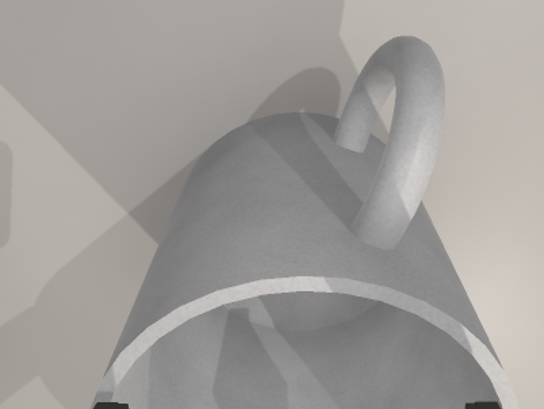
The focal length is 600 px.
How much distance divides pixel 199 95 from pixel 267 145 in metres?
0.038

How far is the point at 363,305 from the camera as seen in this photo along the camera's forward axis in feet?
0.719

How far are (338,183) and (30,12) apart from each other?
112 millimetres

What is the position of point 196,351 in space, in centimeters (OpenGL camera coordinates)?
(-2.3, -4.6, -19.0)

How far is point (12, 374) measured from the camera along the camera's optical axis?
242mm

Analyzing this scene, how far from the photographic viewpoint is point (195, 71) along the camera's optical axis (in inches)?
7.42

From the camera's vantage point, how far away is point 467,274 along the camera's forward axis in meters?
0.217

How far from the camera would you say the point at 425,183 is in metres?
0.110

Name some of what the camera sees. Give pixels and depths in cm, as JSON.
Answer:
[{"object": "mug", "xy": [309, 358], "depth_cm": 21.0}]

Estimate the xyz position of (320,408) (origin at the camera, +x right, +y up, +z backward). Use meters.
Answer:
(0.015, -0.064, -0.188)

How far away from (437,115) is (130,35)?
11.1 centimetres

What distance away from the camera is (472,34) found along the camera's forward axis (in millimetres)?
181

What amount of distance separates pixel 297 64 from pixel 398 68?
0.228 ft

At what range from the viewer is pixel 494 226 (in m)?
0.209

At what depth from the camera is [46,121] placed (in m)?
0.197
